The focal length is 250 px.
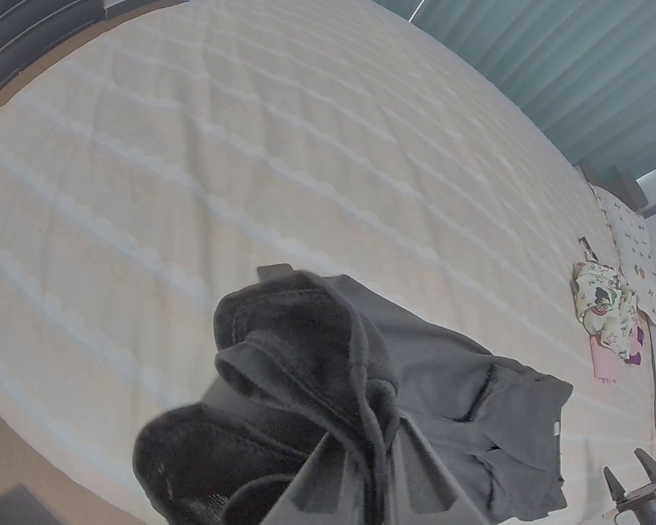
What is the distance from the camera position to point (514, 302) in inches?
12.11

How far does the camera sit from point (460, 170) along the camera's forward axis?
1.265 feet

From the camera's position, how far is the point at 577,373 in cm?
30.6

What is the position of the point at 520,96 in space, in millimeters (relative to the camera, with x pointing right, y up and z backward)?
(1003, 949, -1011)

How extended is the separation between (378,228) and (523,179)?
49.6cm

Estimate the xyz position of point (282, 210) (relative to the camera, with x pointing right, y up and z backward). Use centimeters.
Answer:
(-4.4, 5.0, -24.7)

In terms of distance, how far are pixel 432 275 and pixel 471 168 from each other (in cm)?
26.7

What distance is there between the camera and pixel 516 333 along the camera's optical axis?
0.29 metres

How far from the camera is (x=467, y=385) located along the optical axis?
0.21m

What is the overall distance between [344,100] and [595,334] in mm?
674

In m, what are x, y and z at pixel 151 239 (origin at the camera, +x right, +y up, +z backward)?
(-0.148, 0.021, -0.197)

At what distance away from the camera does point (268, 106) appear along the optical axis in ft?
0.97

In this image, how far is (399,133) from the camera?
36.5 centimetres

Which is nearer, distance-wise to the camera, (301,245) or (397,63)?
(301,245)

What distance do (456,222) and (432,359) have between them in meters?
0.21

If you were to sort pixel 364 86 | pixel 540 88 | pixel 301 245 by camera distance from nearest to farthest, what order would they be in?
pixel 301 245 → pixel 364 86 → pixel 540 88

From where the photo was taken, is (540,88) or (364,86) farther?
(540,88)

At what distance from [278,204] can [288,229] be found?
0.03 m

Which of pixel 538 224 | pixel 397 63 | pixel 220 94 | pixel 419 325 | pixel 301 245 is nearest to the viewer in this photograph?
pixel 419 325

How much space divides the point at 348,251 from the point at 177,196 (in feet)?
0.55

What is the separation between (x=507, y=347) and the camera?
272 mm

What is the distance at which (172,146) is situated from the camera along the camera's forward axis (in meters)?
0.23

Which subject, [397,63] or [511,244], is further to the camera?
[397,63]
